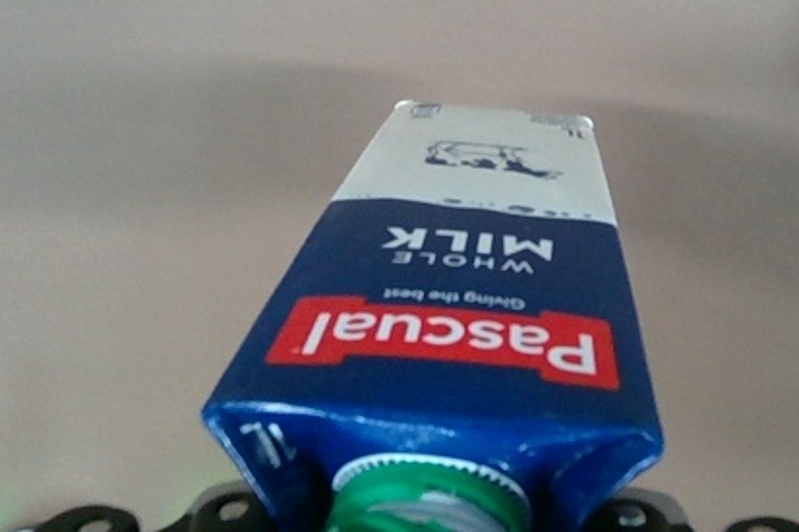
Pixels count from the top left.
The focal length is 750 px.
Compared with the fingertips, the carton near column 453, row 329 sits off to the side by 0.003 m to the right.
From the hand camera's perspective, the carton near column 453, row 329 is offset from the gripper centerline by 0.042 m up.
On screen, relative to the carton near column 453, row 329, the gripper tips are lower.
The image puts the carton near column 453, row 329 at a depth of 0.126 m.
